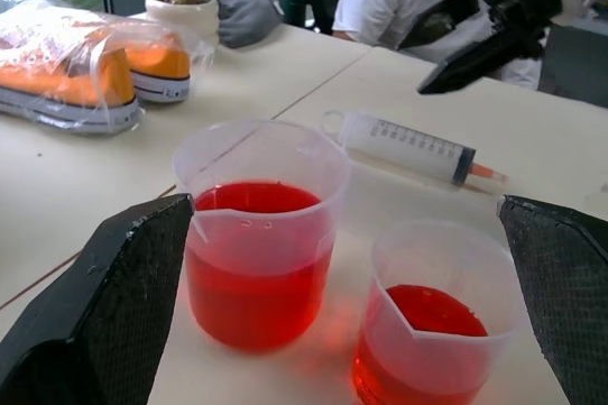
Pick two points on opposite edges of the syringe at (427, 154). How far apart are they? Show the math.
Actual size ~ 19.7 cm
Edge pixels: (322, 122), (507, 179)
Size in pixels = sqrt((507 - 322)**2 + (179 - 122)**2) = 194 px
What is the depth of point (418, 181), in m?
0.411
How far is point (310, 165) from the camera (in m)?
0.265
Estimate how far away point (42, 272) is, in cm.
27.5
